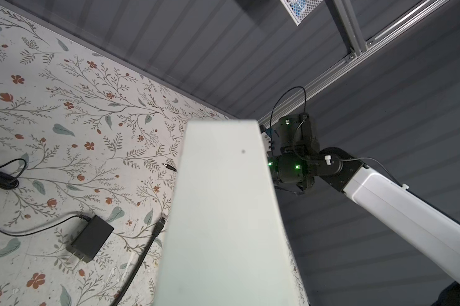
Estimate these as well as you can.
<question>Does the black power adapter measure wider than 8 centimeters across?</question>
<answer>no</answer>
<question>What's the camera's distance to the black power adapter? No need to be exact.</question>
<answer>29 centimeters</answer>
